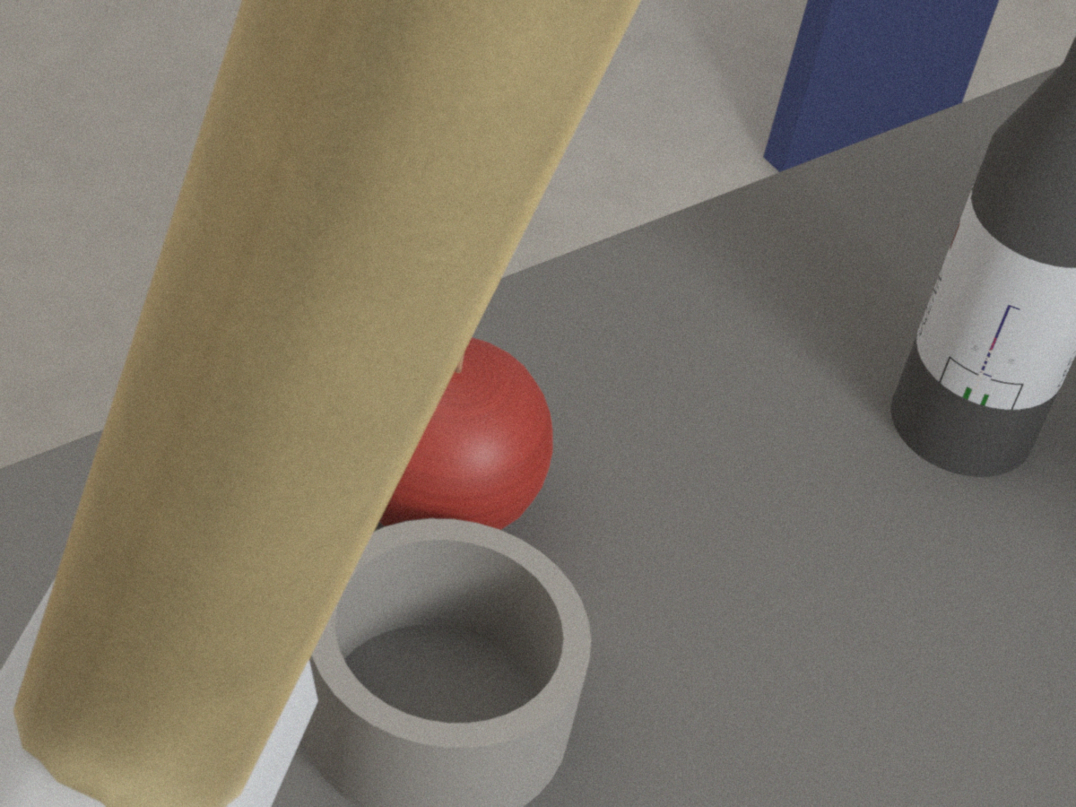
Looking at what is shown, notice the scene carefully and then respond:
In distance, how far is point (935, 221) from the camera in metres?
0.963

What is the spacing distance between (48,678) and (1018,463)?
1.597ft

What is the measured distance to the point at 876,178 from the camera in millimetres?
978

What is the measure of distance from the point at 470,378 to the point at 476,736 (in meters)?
0.137

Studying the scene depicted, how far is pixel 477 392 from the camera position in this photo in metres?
0.749

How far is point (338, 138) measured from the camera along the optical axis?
33.9 cm

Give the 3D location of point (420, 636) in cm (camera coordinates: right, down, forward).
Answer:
(-4.2, 8.3, 76.0)

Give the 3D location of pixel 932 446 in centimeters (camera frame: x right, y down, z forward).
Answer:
(15.8, 1.7, 85.1)

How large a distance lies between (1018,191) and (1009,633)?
0.549 ft

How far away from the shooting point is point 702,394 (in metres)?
0.865

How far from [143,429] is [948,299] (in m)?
0.467

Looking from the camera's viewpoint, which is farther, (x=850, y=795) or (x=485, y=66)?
(x=850, y=795)

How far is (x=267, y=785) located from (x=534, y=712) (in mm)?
159

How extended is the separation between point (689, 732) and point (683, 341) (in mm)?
197

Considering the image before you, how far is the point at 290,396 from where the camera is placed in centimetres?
38.3

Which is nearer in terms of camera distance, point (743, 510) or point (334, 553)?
point (334, 553)

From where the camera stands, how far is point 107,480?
43.1cm

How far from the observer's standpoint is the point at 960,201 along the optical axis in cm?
97.6

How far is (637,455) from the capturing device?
83.7 cm

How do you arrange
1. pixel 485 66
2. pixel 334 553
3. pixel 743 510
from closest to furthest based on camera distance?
pixel 485 66 < pixel 334 553 < pixel 743 510

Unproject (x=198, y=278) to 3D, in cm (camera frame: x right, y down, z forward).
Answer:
(-6.0, -2.2, 37.8)

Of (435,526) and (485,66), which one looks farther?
(435,526)

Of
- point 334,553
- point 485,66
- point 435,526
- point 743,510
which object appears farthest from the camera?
point 743,510
